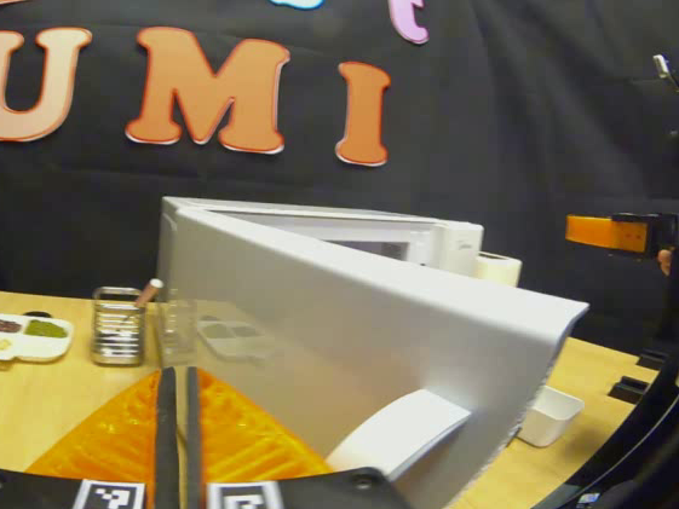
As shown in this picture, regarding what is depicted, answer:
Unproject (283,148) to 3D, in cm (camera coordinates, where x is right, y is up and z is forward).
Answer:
(-12.8, 29.6, 91.8)

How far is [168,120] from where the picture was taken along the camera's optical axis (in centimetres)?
75.5

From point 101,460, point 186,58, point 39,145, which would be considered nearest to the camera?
point 101,460

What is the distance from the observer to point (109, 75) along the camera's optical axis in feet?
2.16

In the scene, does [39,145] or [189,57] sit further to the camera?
[189,57]

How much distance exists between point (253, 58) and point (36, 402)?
92.3cm

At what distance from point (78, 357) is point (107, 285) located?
1.306ft

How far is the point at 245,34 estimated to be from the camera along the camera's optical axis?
0.81 metres

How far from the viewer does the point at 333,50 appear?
0.94 meters

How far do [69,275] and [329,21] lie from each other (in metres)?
1.05

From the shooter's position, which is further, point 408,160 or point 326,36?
point 408,160

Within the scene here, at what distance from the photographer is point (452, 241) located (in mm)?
543

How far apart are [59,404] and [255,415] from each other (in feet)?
1.20

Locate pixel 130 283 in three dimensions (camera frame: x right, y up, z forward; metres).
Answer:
(-0.484, -0.088, 0.813)

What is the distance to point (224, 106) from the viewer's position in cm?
81.5

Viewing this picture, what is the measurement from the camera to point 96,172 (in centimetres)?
70.1

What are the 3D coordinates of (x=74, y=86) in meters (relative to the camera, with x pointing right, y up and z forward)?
(-0.552, 0.425, 0.622)

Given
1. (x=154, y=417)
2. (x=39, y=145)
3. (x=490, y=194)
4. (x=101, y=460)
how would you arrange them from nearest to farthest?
(x=101, y=460)
(x=154, y=417)
(x=39, y=145)
(x=490, y=194)

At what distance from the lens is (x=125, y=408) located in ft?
0.34

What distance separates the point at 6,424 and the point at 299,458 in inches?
14.37

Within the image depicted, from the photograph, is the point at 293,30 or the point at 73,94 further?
the point at 293,30

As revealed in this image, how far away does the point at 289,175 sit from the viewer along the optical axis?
3.092 feet

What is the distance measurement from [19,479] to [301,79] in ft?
3.36
